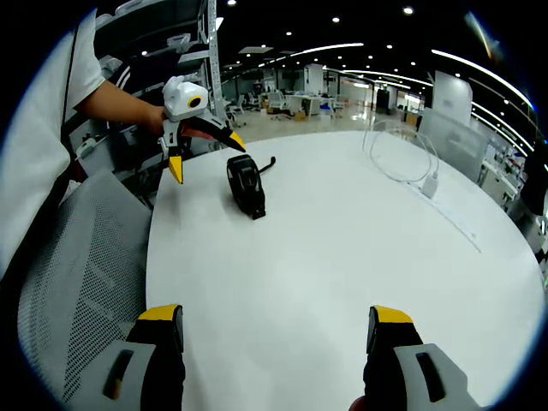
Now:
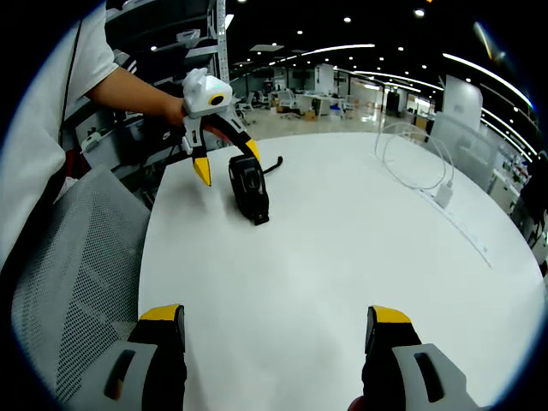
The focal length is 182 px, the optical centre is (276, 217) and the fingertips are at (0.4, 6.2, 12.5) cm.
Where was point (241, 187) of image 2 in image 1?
[240, 185]
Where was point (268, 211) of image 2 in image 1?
[265, 207]
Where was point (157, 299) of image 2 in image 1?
[160, 298]
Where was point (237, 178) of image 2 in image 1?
[235, 177]
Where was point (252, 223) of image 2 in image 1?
[249, 218]
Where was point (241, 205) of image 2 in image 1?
[240, 201]
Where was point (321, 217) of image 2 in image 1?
[314, 211]
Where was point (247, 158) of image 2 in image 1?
[244, 159]
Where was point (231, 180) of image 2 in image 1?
[229, 179]
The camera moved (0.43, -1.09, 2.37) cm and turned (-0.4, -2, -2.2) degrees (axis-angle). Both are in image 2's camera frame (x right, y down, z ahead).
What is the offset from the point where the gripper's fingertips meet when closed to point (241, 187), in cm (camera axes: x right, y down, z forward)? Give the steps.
Match in image 1: (240, 185)
Lens distortion: small
With the camera's turn undone = (240, 185) rotated by (0.4, 2, 2.2) degrees = (248, 183)
Disparity in x = 248 − 241 = 7 px, too small to triangulate
Estimated depth ≈ 25.9 cm
Right of the camera ≈ -5.1 cm
Down from the camera ≈ -4.5 cm
Offset = (right, down, depth) − fingertips = (-5.1, -4.5, 25.9) − (0.4, 6.2, 12.5) = (-5.5, -10.7, 13.4) cm
Between the fingers? no
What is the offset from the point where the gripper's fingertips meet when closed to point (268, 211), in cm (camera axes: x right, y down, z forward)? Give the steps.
Match in image 1: (265, 207)
Lens distortion: small
With the camera's turn undone = (265, 207) rotated by (0.4, 2, 2.2) degrees = (272, 205)
Disparity in y = 205 − 211 = -6 px, too small to triangulate
Estimated depth ≈ 29.1 cm
Right of the camera = (x − centre x) × depth / focal length = (268 − 276) × 29.1 / 182 = -1.3 cm
Down from the camera = (y − centre y) × depth / focal length = (211 − 217) × 29.1 / 182 = -1.0 cm
Offset = (right, down, depth) − fingertips = (-1.3, -1.0, 29.1) − (0.4, 6.2, 12.5) = (-1.7, -7.2, 16.6) cm
Between the fingers? no
